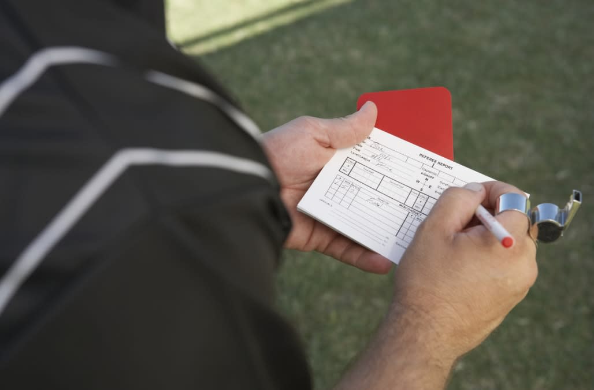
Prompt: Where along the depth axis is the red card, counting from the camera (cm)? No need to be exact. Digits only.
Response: 60

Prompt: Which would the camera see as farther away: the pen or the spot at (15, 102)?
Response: pen

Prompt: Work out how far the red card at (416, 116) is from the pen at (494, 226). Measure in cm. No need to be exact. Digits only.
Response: 15

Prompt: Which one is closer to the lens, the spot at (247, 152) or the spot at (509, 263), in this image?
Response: spot at (247, 152)

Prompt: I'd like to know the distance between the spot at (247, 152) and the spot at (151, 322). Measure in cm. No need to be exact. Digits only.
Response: 10

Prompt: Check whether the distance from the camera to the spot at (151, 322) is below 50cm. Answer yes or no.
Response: Yes

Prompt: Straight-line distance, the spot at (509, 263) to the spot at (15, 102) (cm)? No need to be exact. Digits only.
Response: 32

